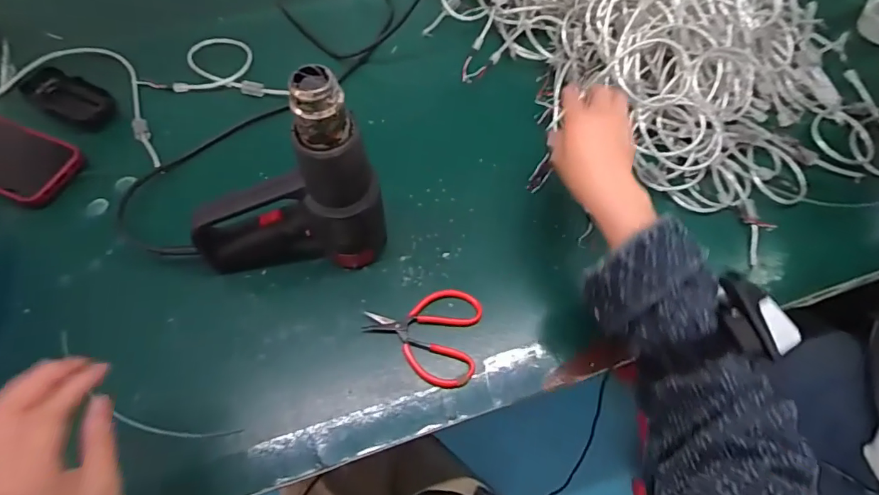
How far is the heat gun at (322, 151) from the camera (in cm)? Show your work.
Opposite edges: (300, 67), (300, 261)
Actual size parallel to the image plane ≈ 17.4 cm
Apparent size = 261 − 67 = 194 px
Focal length ≈ 460 px
Depth = focal length × actual size ÷ apparent size = 460 × 17.4 ÷ 194 = 41.3 cm
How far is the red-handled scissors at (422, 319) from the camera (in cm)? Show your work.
Opposite edges: (363, 313), (483, 313)
Actual size parallel to the image plane ≈ 12.0 cm
Apparent size = 483 − 363 = 120 px
Depth = focal length × actual size ÷ apparent size = 460 × 12.0 ÷ 120 = 46.0 cm
